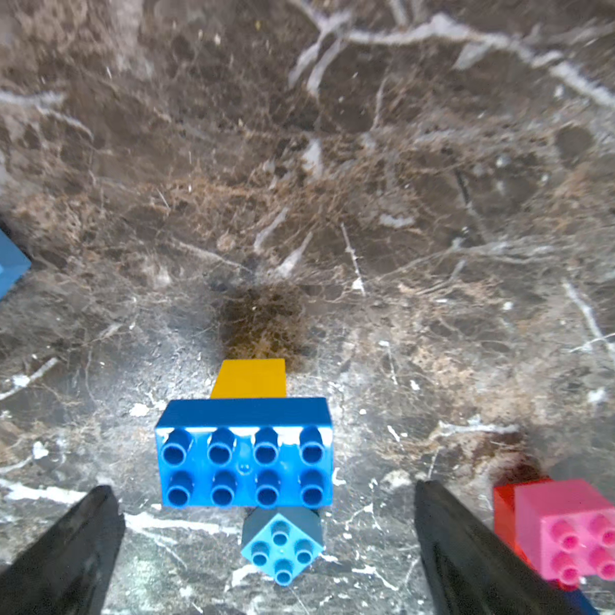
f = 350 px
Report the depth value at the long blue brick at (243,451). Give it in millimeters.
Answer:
123
